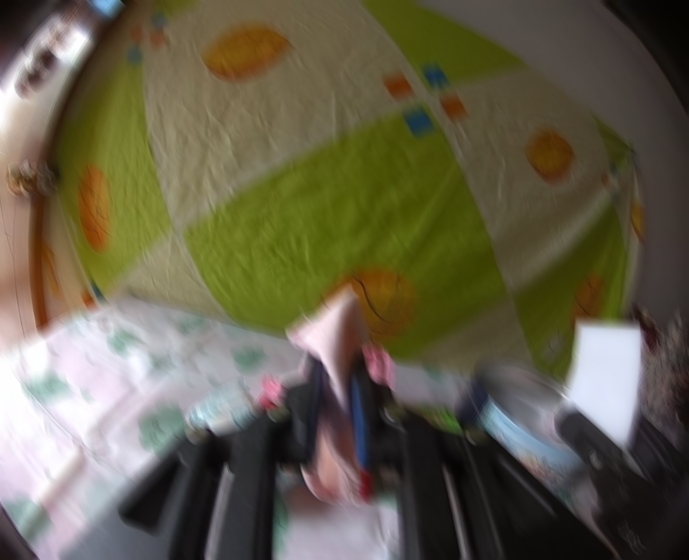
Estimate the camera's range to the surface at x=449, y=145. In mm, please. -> 318
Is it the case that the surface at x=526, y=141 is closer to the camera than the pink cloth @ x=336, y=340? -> No.
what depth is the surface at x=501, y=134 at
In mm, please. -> 310
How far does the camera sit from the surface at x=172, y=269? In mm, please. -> 367
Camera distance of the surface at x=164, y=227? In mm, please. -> 342
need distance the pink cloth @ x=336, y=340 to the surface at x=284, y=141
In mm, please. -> 317
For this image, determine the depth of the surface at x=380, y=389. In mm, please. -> 94
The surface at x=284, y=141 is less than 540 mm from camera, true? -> Yes.
